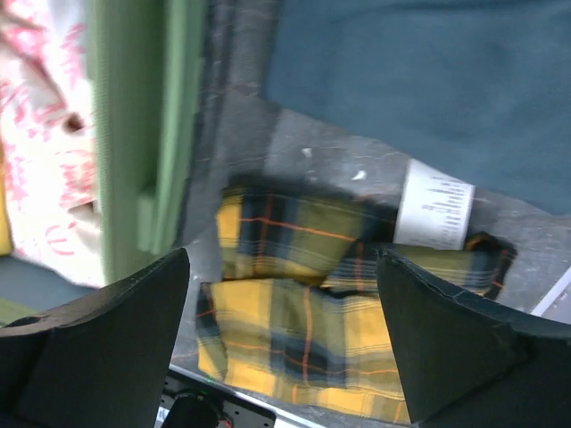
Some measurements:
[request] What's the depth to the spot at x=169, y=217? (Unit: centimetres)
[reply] 24.6 centimetres from the camera.
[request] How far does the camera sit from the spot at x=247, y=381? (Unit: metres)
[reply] Looks like 0.358 metres.
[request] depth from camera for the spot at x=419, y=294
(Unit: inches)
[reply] The depth is 3.9 inches.
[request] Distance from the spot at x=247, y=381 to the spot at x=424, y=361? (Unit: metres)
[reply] Estimated: 0.300 metres.
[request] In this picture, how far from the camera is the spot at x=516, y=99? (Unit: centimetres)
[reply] The camera is 21.4 centimetres from the spot at x=516, y=99.
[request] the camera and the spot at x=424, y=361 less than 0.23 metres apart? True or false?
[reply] True.
